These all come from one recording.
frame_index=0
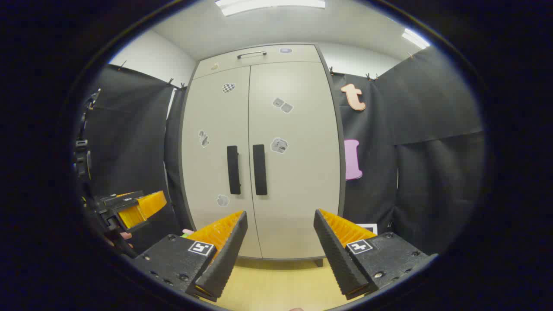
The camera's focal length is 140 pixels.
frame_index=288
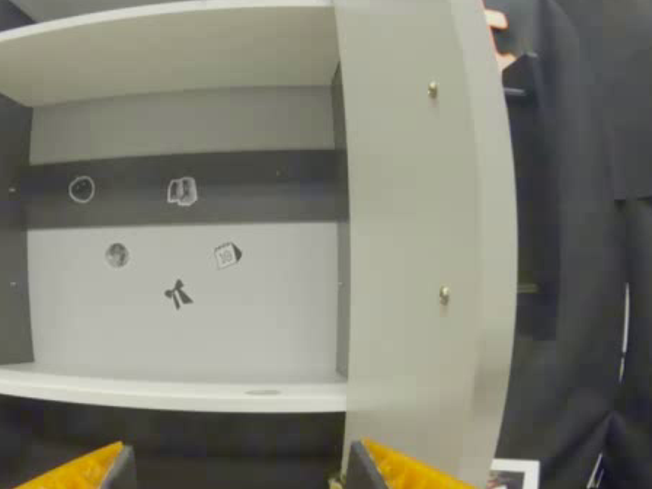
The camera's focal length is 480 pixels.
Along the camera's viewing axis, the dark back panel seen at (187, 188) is 68.8 cm out.
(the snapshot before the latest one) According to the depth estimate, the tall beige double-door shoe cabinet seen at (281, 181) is 37.5 cm from the camera.
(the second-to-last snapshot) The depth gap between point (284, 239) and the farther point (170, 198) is 43.8 cm.
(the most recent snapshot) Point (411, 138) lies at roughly 24.0 cm from the camera.
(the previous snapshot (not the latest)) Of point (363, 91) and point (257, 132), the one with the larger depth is point (363, 91).
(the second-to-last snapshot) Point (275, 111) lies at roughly 37.2 cm from the camera.
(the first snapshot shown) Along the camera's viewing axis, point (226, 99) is 38.7 cm out.
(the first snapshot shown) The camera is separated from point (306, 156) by 36.6 cm.
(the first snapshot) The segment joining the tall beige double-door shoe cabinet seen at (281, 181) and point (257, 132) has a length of 16.8 cm.
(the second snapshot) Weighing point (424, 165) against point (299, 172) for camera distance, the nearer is point (424, 165).
